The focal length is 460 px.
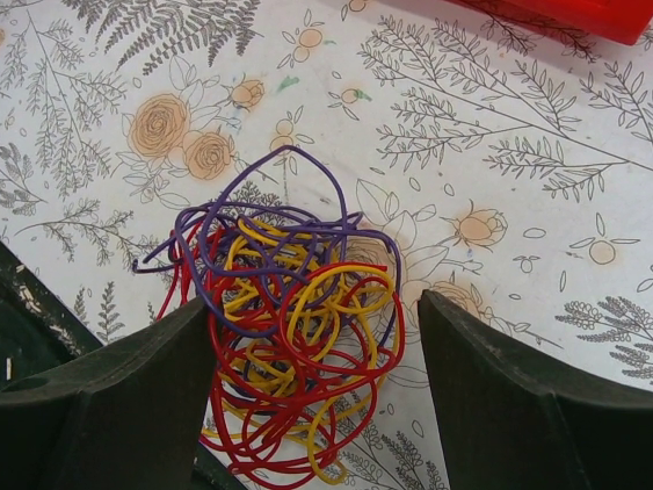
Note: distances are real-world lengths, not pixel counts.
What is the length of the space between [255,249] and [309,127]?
0.080 metres

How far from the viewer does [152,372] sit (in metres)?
0.090

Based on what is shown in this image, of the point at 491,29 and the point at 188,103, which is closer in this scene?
the point at 491,29

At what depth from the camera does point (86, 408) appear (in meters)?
0.065

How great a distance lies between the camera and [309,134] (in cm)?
22.8

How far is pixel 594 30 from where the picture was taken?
17.1cm

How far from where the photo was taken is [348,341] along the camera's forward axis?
20.1 centimetres

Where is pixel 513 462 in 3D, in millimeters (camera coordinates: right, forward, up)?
(32, 77, -37)

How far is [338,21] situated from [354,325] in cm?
15.6

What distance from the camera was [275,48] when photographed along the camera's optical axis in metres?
0.245

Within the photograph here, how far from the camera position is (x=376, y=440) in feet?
0.622

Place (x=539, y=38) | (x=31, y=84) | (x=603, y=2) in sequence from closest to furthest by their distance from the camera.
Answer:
(x=603, y=2)
(x=539, y=38)
(x=31, y=84)

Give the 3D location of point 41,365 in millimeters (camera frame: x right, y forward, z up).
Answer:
(-163, 257, -69)

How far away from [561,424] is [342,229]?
0.146 meters

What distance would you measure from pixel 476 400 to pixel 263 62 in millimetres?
210

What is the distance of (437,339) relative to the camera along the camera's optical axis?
5.02 inches

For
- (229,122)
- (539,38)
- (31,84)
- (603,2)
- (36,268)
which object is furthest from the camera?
(31,84)

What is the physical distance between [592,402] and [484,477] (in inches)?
1.53

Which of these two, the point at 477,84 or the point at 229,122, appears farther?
the point at 229,122

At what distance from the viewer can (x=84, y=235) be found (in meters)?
0.260

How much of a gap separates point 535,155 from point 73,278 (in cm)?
24.7

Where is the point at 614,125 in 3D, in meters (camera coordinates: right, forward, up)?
(0.118, 0.186, 0.049)

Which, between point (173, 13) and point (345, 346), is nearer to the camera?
point (345, 346)
